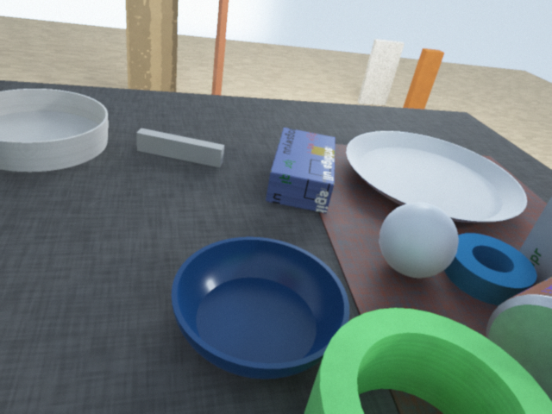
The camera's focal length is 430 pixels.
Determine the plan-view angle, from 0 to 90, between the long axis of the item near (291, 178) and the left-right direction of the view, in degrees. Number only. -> 83
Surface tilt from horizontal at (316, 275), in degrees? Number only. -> 71
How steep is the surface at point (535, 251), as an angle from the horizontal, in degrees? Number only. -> 90
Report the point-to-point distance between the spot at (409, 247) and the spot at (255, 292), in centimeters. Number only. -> 11.1
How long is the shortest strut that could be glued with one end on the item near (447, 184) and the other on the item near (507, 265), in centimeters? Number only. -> 2.2
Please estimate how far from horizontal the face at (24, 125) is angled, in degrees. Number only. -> 0
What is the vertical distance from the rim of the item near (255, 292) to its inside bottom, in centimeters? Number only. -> 2.4
